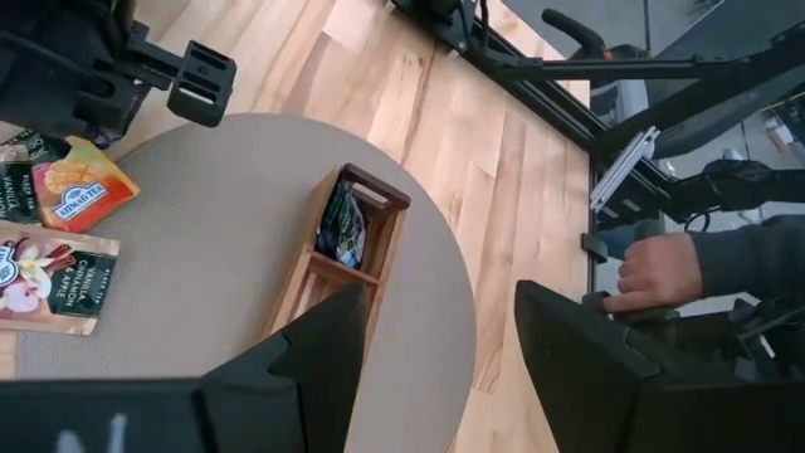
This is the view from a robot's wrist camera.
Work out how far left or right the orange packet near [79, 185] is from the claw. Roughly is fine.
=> 25 cm to the left
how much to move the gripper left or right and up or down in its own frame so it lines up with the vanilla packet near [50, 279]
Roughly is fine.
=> 24 cm to the left; 7 cm down
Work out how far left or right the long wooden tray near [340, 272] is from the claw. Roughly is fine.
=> 7 cm to the left
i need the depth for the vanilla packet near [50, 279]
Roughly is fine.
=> approximately 27 cm
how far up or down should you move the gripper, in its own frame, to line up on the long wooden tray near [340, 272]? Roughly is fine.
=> 10 cm down
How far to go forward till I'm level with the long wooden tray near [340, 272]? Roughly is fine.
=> approximately 22 cm
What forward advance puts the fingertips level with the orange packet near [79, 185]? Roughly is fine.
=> approximately 19 cm
